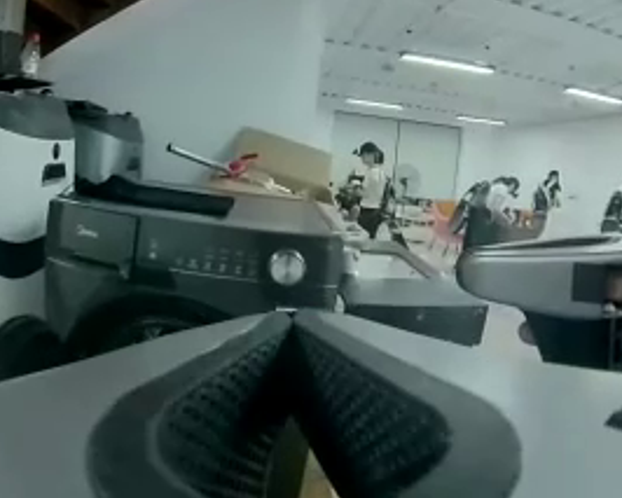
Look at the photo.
Input: Is the point at [597, 50] farther from the camera than the washing machine at [204, 246], or is it the other way around?
Output: the point at [597, 50]
Input: Is the point at [431, 59] farther from the camera than the point at [251, 101], or is it the other way around?
Output: the point at [431, 59]
Input: Is the point at [87, 326] farther from the camera than the point at [230, 106], or is it the other way around?
Output: the point at [230, 106]
Input: Is the point at [396, 8] farther from the camera than the point at [265, 75], or is it the other way around?
Output: the point at [396, 8]
Input: What distance separates the point at [251, 101] from the point at [396, 8]? No need to be exact.
Output: roughly 7 feet
Input: Estimate how far the point at [87, 326] lies from the washing machine at [204, 246] in the physical scene. No need to be exact.
Output: roughly 1 foot
